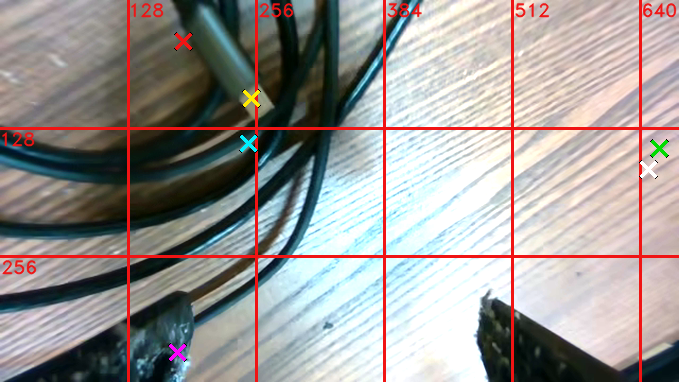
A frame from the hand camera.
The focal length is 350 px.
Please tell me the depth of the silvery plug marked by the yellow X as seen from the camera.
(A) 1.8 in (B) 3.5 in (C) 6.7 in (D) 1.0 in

B

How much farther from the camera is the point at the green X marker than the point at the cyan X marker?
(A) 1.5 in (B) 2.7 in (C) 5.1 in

A

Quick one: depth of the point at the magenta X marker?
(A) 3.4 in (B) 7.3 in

A

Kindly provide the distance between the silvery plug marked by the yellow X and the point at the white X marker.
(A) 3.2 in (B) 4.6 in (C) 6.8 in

C

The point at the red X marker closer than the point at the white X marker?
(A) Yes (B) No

A

